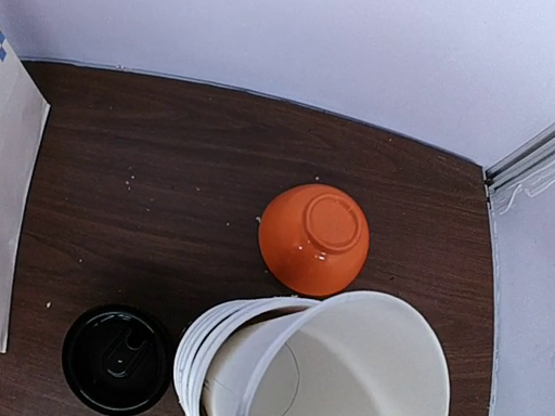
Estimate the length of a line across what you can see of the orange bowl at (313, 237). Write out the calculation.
Physical size ≈ 10.8 cm
Edge pixels: (258, 240), (369, 240)
Apparent size = 369 - 258 = 111 px
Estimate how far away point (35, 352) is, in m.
0.30
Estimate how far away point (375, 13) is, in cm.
29.2
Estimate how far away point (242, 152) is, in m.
0.40
